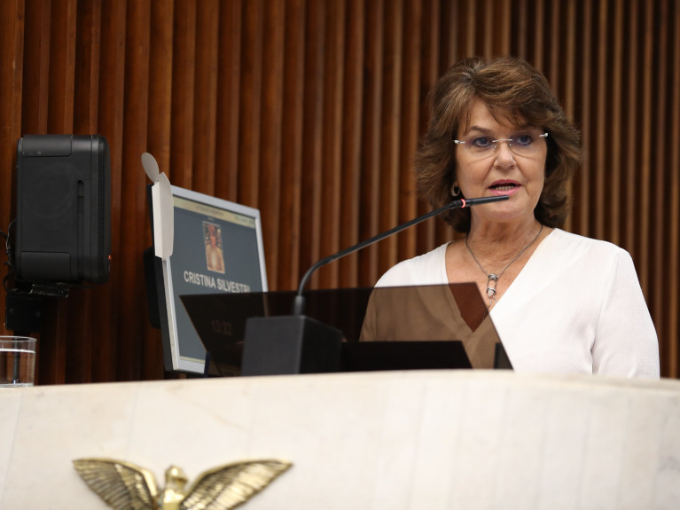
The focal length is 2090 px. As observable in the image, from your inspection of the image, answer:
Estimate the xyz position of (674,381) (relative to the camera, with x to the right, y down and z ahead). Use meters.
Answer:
(0.49, 0.18, 3.03)

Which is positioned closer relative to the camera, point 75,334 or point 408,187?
point 75,334

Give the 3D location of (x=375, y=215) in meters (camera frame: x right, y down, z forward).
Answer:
(0.14, -0.15, 7.94)

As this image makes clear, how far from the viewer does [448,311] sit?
3242 mm

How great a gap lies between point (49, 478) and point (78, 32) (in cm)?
317

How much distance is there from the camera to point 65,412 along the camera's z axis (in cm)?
336

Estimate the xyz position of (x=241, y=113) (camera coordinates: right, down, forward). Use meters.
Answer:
(-0.34, -0.49, 7.24)

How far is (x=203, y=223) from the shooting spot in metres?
6.31

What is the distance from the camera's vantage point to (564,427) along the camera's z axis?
2.83 m

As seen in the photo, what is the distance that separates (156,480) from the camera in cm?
312

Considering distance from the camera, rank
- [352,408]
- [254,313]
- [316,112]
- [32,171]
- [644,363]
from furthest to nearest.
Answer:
[316,112], [32,171], [644,363], [254,313], [352,408]

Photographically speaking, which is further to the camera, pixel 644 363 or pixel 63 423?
pixel 644 363

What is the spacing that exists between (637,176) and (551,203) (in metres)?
3.41

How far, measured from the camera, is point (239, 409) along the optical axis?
3.03 metres

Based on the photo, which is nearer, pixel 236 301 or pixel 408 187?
pixel 236 301

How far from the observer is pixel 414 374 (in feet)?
9.49

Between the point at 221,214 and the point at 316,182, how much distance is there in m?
1.14

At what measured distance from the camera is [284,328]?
323 cm

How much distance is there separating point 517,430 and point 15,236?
3025 millimetres

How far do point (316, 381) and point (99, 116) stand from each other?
3553 millimetres

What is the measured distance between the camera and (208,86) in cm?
695

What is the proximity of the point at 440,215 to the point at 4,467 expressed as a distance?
12.0 ft

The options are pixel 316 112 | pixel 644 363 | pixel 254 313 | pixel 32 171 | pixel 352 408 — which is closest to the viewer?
pixel 352 408
